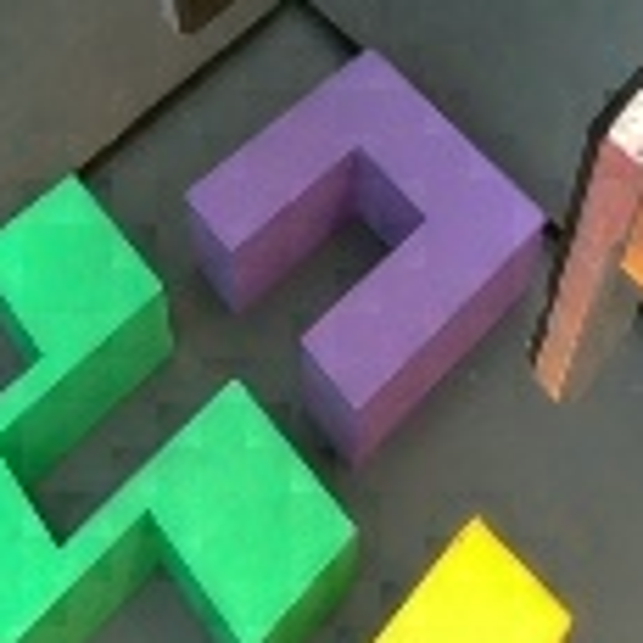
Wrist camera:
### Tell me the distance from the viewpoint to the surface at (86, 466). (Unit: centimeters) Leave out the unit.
31.9

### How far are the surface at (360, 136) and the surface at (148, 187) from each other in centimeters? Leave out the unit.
9.6

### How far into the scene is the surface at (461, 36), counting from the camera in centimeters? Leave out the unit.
38.5

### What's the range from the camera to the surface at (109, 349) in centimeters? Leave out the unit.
31.3

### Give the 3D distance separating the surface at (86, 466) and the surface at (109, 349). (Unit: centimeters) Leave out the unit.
3.4

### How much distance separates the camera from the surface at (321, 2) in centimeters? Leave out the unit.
42.5

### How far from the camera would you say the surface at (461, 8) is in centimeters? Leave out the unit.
38.5

